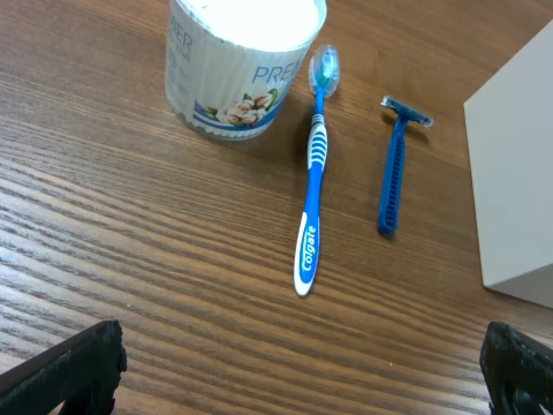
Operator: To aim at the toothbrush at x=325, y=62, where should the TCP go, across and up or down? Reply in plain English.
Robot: Roughly 1.5 cm to the right and 4.8 cm up.
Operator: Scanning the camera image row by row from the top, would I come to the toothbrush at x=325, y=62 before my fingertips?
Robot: Yes.
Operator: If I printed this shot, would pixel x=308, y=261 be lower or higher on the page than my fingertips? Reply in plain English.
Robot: Pixel x=308, y=261 is higher in the shot.
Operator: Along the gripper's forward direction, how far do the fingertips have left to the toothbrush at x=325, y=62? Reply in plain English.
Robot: I'd say 22.1 cm.
